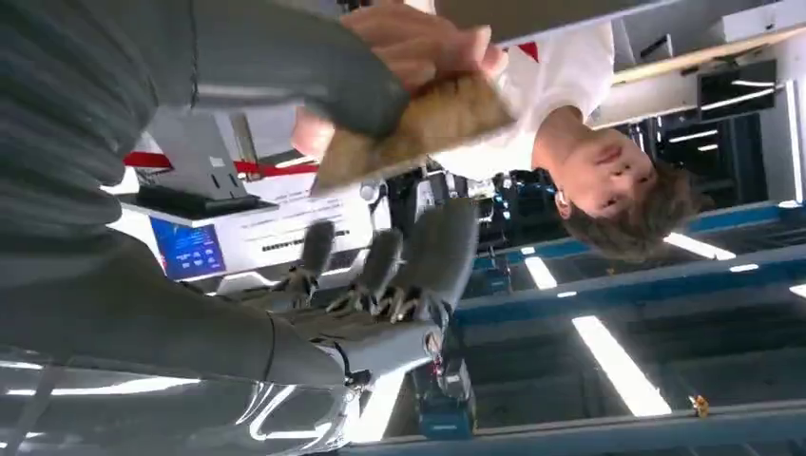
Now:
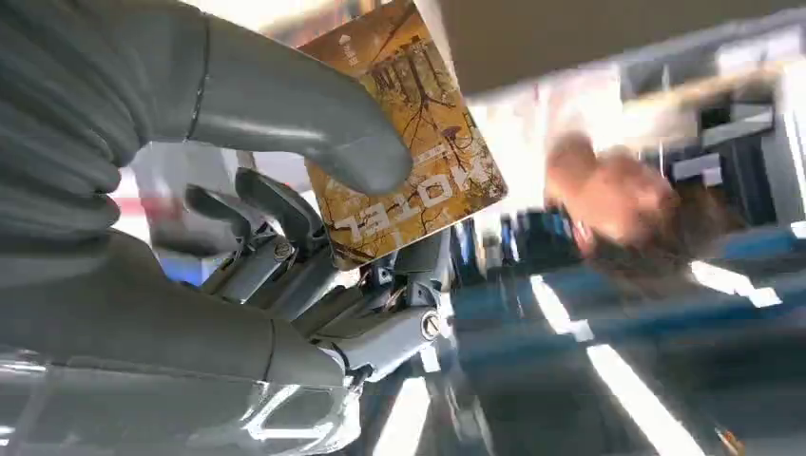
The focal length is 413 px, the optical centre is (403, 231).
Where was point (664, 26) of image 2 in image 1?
out of view
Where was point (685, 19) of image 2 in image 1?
out of view
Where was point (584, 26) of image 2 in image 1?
out of view
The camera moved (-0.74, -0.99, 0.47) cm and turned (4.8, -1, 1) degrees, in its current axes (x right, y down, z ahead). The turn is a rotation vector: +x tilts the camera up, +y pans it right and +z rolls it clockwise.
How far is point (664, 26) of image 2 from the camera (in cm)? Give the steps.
In image 1: out of view, so can't triangulate
Depth by eye ≈ 18.7 cm
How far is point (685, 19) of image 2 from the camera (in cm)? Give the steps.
In image 1: out of view, so can't triangulate
Depth by eye ≈ 18.5 cm
